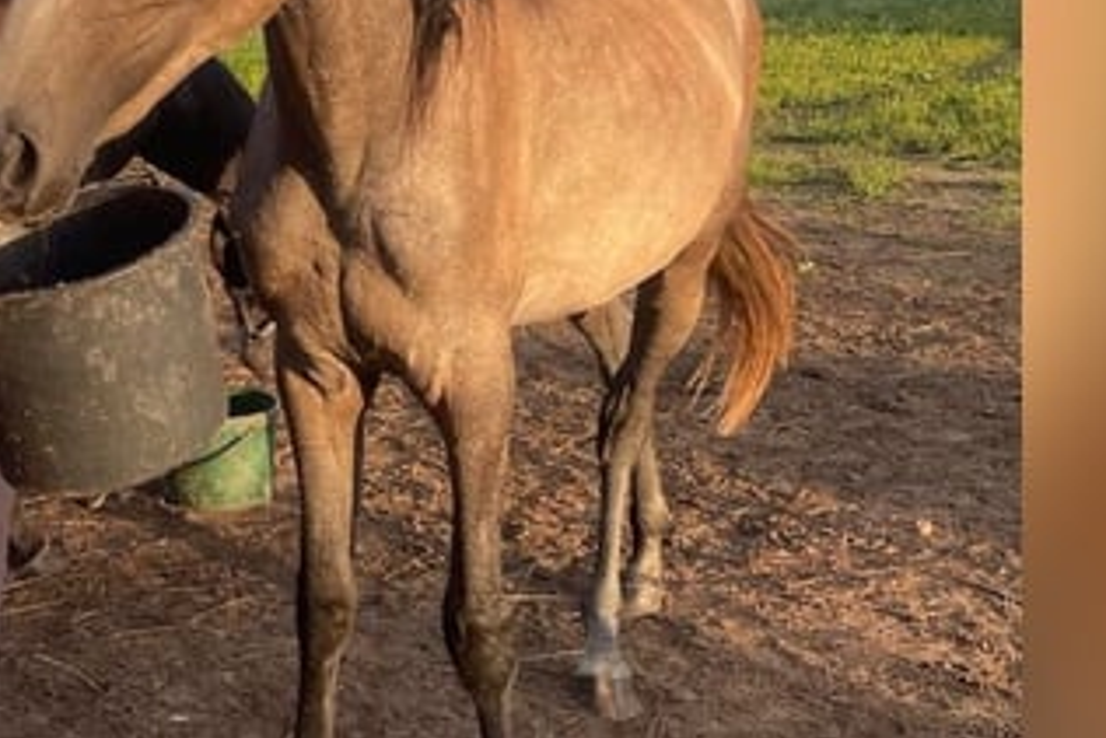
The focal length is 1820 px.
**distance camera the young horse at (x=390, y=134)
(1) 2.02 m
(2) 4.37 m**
(1) 2.02 m

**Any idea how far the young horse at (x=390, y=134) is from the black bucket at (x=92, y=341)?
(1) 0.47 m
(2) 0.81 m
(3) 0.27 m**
(1) 0.47 m

